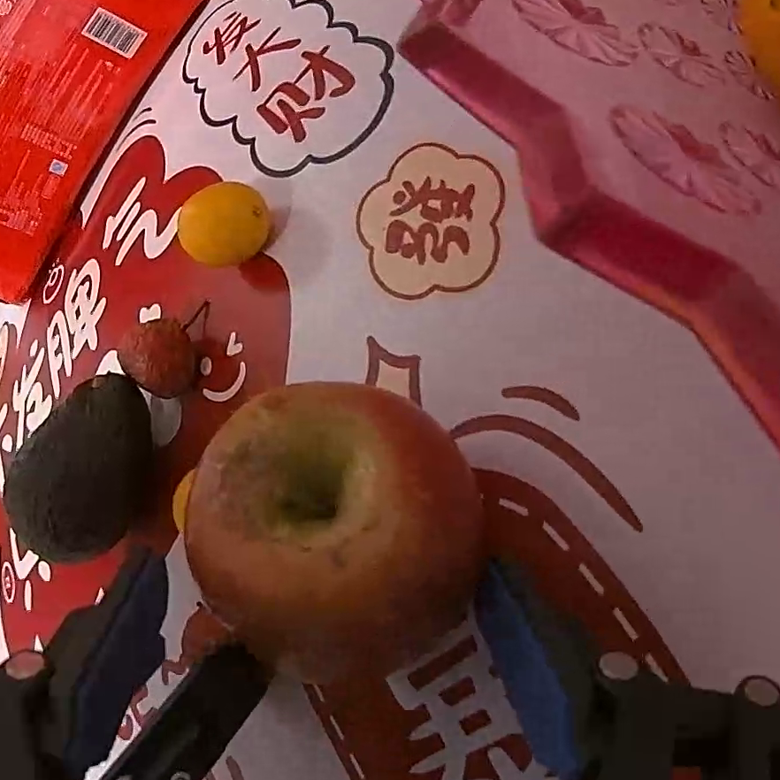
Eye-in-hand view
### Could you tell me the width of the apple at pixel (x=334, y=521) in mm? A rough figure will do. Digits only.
57

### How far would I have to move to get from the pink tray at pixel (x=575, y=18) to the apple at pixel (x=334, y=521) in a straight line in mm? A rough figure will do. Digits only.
114

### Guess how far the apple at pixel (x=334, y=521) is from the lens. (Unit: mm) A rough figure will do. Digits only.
96

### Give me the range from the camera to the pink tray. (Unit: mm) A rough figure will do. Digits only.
81

